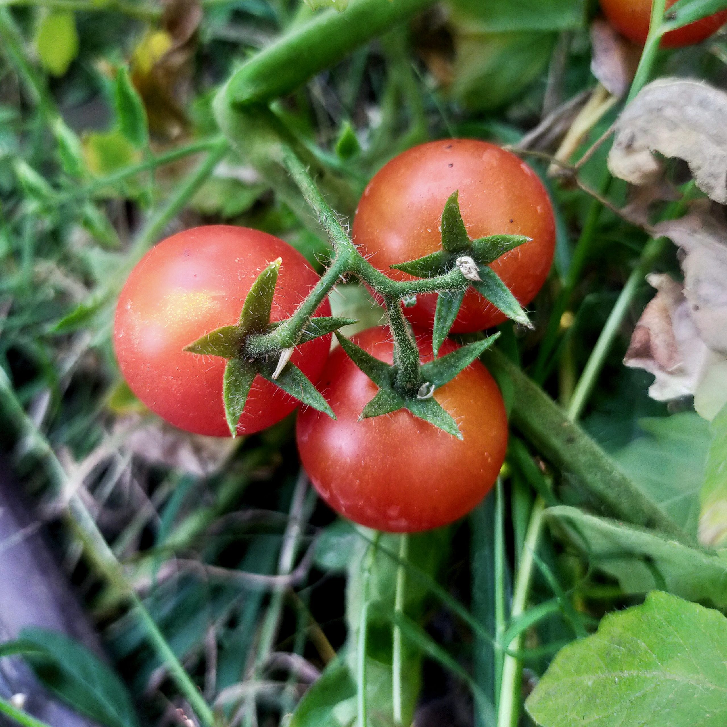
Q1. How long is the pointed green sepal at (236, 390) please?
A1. 0.4 inches.

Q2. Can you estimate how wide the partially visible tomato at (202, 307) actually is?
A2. 1.2 inches.

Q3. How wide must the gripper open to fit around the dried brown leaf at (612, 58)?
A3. 0.4 inches.

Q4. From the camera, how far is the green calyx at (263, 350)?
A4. 4.7 inches.

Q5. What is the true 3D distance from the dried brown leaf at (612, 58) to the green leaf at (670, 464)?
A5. 2.8 inches.

